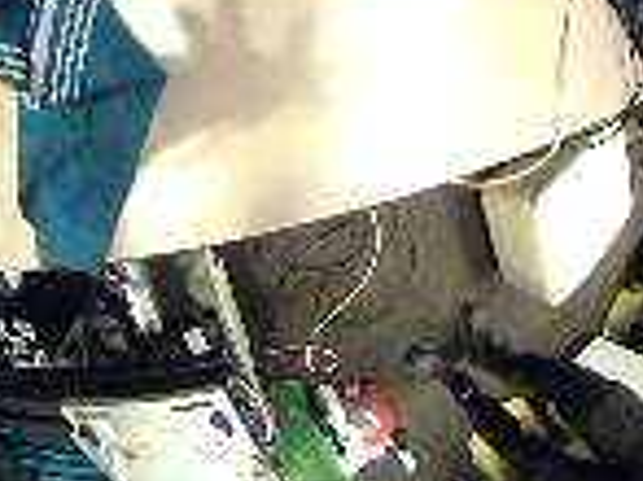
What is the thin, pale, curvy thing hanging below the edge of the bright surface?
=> A cord or cable
how much further back is the spot at pixel (x=623, y=233) compared to the white table @ (x=417, y=10)
Measure in cm. Answer in JSON.
=> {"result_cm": 152.0}
Report the point-to-point distance between the white table @ (x=417, y=10) and the floor @ (x=312, y=286). Measure in cm. Answer in JSON.
=> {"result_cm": 96.0}
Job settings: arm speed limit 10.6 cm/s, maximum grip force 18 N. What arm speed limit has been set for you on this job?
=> The arm speed limit is 10.6 cm/s.
Could you estimate how far the floor @ (x=312, y=286) is from the camera (cm)? Answer in JSON.
=> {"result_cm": 112.0}
Which sits closer to the camera, the spot at pixel (x=168, y=32) or the spot at pixel (x=413, y=181), in this frame? Answer in JSON.
=> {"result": "spot at pixel (x=168, y=32)"}
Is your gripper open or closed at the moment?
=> Can't tell from this view
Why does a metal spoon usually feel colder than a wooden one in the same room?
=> Metal conducts heat away from your hand faster than wood does.
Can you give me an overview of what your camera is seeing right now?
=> A pale, brightly lit surface, probably a tabletop, fills much of the upper part of the view, with a teal-blue item with white stripes at the left. Below its edge is a darker greyish-brown area with a thin pale cord hanging down. Along the bottom is a blurry clutter of black, white, green and red things.
